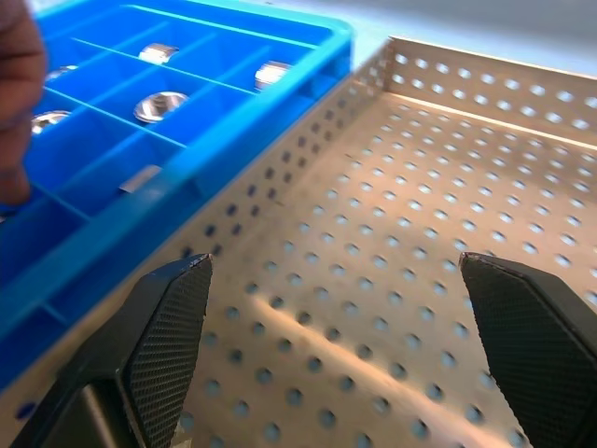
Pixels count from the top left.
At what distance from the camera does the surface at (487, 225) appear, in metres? It's roughly 0.208 metres from the lens.
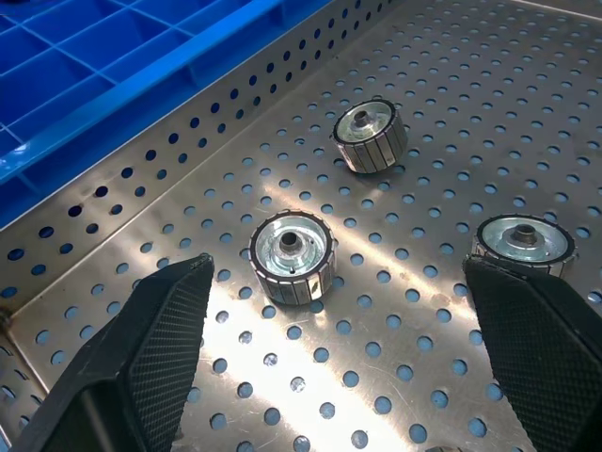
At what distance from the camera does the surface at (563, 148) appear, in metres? It's roughly 0.222 metres from the lens.
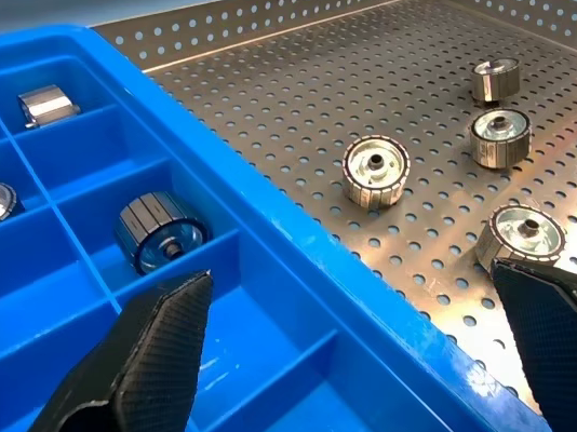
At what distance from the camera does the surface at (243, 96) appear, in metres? It's roughly 0.338 metres from the lens.
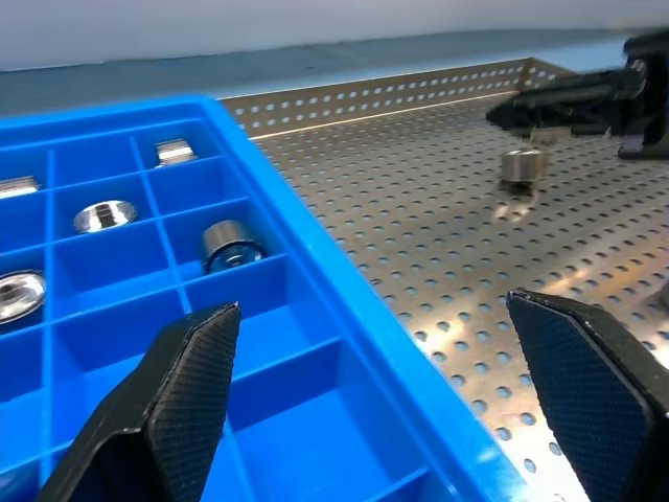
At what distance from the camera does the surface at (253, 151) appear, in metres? It's roughly 0.243 metres from the lens.
